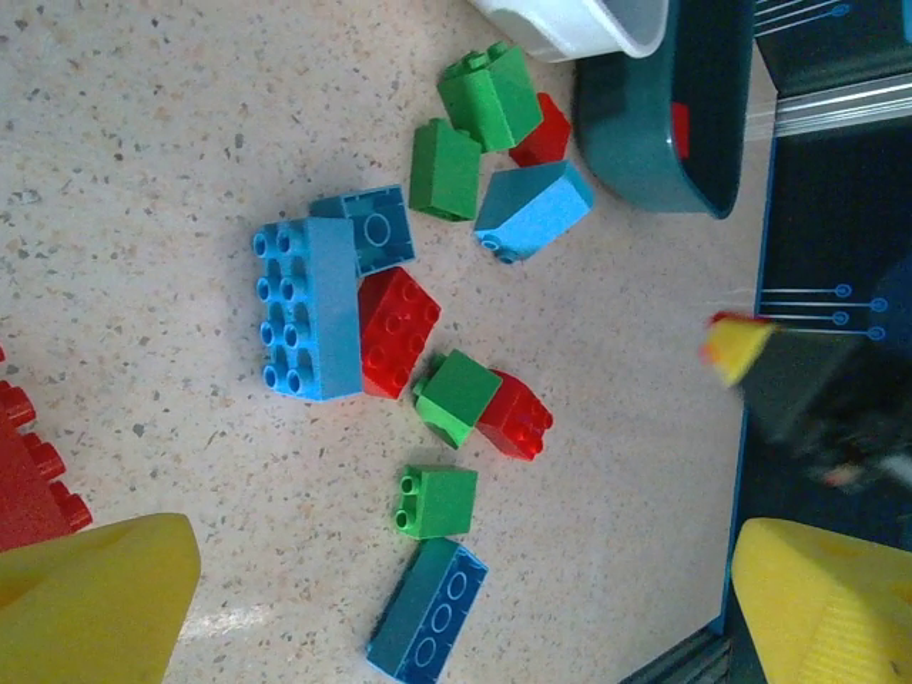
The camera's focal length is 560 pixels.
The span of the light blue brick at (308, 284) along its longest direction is 0.06 metres.
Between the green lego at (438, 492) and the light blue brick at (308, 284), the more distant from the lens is the green lego.
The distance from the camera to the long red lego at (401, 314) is 0.23 metres.
